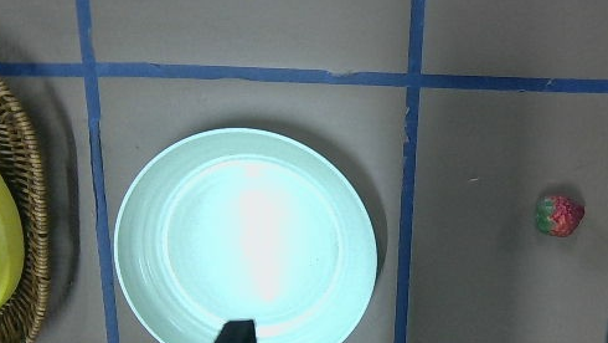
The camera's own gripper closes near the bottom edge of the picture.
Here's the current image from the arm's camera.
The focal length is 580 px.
[request] What left-right shift would put the TCP in line with the plate located at (x=242, y=226)?
[reply] 13.1 cm left.
[request] lateral delta fingertips to the strawberry located at (x=558, y=214)
[reply] 10.7 cm right.
[request] How much does the wrist need to advance for the fingertips to be even with the strawberry located at (x=558, y=214)?
[reply] 26.7 cm.
